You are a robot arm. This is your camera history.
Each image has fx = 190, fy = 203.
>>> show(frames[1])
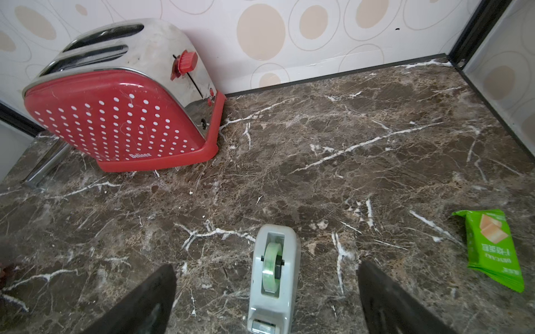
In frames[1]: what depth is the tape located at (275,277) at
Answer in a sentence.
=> The tape located at (275,277) has a depth from the camera of 0.221 meters.
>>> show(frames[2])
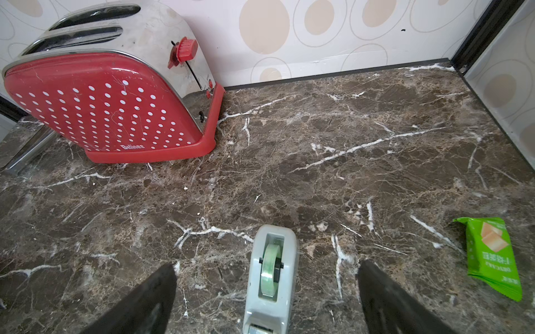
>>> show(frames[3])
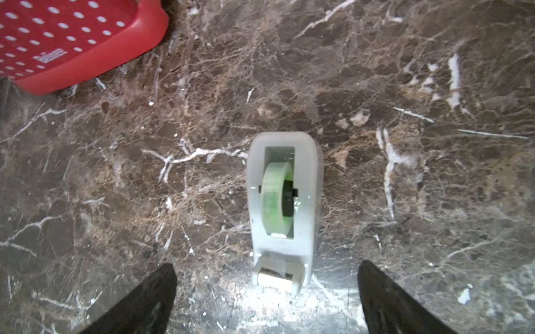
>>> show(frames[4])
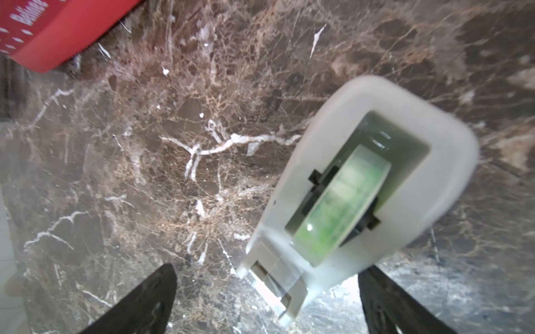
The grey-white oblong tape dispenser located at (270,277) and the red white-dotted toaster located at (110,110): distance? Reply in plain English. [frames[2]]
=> Straight-line distance, the grey-white oblong tape dispenser located at (270,277) to the red white-dotted toaster located at (110,110): 0.305 meters.
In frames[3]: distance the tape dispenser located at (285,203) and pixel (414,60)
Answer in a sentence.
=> The estimated distance from pixel (414,60) to the tape dispenser located at (285,203) is 0.154 meters.
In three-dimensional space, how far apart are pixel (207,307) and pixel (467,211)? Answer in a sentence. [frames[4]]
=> In the real scene, pixel (207,307) and pixel (467,211) are separated by 0.207 meters, point to point.
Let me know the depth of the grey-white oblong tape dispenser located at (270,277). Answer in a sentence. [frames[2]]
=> The grey-white oblong tape dispenser located at (270,277) is at a depth of 0.203 meters.
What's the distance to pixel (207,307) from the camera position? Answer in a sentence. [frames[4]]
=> From where the picture was taken, pixel (207,307) is about 0.178 meters away.
